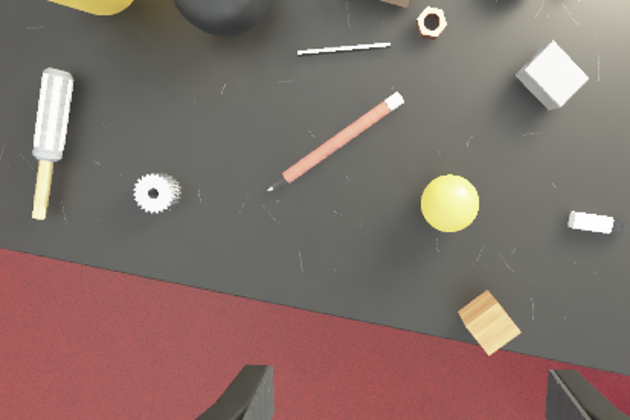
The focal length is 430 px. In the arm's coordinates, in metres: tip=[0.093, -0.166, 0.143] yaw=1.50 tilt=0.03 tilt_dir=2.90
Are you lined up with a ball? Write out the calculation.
Ball: pixel (449, 203)
Going straight down, the gripper lands at: (387, 237)
Gap right in the image: about 0.043 m
Gap up in the image: about 0.033 m
Image right, in the arm's axes = (cos(yaw), sin(yaw)) = (cos(1.50), sin(1.50)) = (0.071, 0.997)
Image up, in the arm's axes = (-sin(yaw), cos(yaw)) = (-0.997, 0.071)
Move = gap right * image right + gap up * image up = 0.043 * (0.071, 0.997) + 0.033 * (-0.997, 0.071) = (-0.030, 0.045) m
Goal = tip + move = (0.093, -0.166) + (-0.030, 0.045) = (0.063, -0.121) m
Distance to move = sqrt((-0.030)^2 + 0.045^2) = 0.054 m
Lined up (within 0.02 m)? 0.054 >= 0.02, so no
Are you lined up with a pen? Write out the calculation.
Pen: pixel (339, 141)
Going straight down, the gripper lands at: (387, 237)
Gap right in the image: about -0.038 m
Gap up in the image: about 0.077 m
Image right, in the arm's axes = (cos(yaw), sin(yaw)) = (cos(1.50), sin(1.50)) = (0.071, 0.997)
Image up, in the arm's axes = (-sin(yaw), cos(yaw)) = (-0.997, 0.071)
Move = gap right * image right + gap up * image up = -0.038 * (0.071, 0.997) + 0.077 * (-0.997, 0.071) = (-0.079, -0.032) m
Goal = tip + move = (0.093, -0.166) + (-0.079, -0.032) = (0.014, -0.198) m
Distance to move = sqrt((-0.079)^2 + (-0.032)^2) = 0.085 m
Lined up (within 0.02 m)? 0.085 >= 0.02, so no
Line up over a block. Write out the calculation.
Block: pixel (488, 323)
Going straight down, the gripper lands at: (387, 237)
Gap right in the image: about 0.077 m
Gap up in the image: about -0.060 m
Image right, in the arm's axes = (cos(yaw), sin(yaw)) = (cos(1.50), sin(1.50)) = (0.071, 0.997)
Image up, in the arm's axes = (-sin(yaw), cos(yaw)) = (-0.997, 0.071)
Move = gap right * image right + gap up * image up = 0.077 * (0.071, 0.997) + (-0.060) * (-0.997, 0.071) = (0.065, 0.073) m
Goal = tip + move = (0.093, -0.166) + (0.065, 0.073) = (0.158, -0.093) m
Distance to move = sqrt(0.065^2 + 0.073^2) = 0.098 m
Already lined up (within 0.02 m)? 0.098 >= 0.02, so no
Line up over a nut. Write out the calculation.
Nut: pixel (437, 17)
Going straight down, the gripper lands at: (387, 237)
Gap right in the image: about 0.035 m
Gap up in the image: about 0.168 m
Image right, in the arm's axes = (cos(yaw), sin(yaw)) = (cos(1.50), sin(1.50)) = (0.071, 0.997)
Image up, in the arm's axes = (-sin(yaw), cos(yaw)) = (-0.997, 0.071)
Move = gap right * image right + gap up * image up = 0.035 * (0.071, 0.997) + 0.168 * (-0.997, 0.071) = (-0.165, 0.047) m
Goal = tip + move = (0.093, -0.166) + (-0.165, 0.047) = (-0.072, -0.119) m
Distance to move = sqrt((-0.165)^2 + 0.047^2) = 0.172 m
Already lined up (within 0.02 m)? 0.172 >= 0.02, so no
